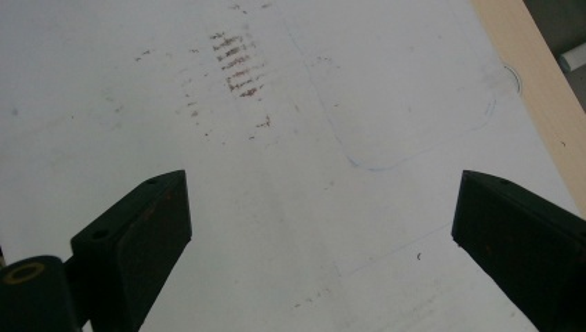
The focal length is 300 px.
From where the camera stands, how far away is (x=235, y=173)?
0.903ft

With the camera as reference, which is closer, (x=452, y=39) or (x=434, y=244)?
(x=434, y=244)

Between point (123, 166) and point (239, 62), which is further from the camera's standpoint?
point (239, 62)

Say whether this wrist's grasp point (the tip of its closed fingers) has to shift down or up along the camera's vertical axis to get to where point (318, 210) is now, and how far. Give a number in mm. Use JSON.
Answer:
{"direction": "down", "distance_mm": 35}

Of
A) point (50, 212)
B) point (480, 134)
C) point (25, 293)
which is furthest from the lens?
point (480, 134)

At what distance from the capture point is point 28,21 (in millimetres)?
279

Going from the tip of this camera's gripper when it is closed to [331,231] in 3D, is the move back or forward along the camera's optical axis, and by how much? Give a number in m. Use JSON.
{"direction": "forward", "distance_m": 0.163}

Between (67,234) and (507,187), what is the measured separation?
309 mm

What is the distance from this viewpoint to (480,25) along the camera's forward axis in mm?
329

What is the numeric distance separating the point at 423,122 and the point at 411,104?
0.022 meters

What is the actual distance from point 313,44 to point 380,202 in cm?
17.0

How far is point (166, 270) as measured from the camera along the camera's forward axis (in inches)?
3.15

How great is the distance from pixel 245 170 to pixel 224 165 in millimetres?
20

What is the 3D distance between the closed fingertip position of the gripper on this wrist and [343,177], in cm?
17.7

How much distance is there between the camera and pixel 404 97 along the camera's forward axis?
305mm

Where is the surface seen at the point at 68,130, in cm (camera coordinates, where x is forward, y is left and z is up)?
(26.7, 20.1, 3.1)

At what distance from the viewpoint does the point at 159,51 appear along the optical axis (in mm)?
286

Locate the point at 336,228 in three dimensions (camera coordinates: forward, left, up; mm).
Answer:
(277, -40, -58)

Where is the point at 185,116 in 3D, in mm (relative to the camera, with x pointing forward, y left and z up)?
(279, 99, 45)

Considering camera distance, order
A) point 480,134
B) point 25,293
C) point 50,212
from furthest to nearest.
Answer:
point 480,134 > point 50,212 > point 25,293

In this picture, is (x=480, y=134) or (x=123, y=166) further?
(x=480, y=134)

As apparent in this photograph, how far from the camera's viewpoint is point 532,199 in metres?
0.074

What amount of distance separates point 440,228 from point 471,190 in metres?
0.225

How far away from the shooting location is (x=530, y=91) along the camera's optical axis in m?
0.345

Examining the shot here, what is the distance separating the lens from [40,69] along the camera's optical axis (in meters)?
0.273

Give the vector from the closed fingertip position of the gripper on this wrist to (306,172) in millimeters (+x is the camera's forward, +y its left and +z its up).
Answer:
(170, -4, 0)
